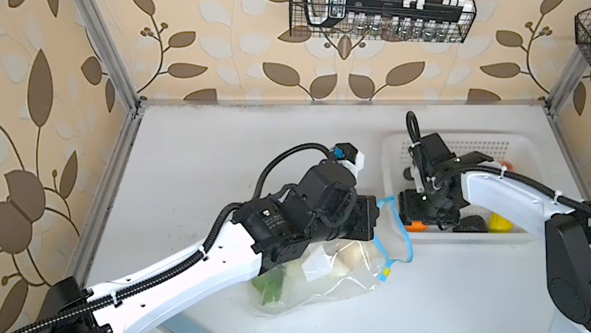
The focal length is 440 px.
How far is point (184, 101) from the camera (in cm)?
127.2
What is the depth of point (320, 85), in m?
1.223
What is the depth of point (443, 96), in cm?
125.1
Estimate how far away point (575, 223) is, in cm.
50.7
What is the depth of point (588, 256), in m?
0.500
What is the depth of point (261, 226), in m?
0.540
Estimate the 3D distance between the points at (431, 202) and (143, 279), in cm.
52.6
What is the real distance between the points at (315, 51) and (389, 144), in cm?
31.6
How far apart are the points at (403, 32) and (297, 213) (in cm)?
49.9
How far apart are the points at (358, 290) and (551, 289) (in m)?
0.324
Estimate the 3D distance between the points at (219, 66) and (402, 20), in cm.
52.0
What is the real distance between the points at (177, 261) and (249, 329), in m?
0.436
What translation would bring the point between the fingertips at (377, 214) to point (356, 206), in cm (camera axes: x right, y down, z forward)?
-4.4, -2.4, -9.2
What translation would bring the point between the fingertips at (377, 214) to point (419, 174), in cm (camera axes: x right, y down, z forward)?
8.2, -6.4, 4.9
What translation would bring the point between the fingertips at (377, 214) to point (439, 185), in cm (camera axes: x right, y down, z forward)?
9.1, -5.3, -4.8
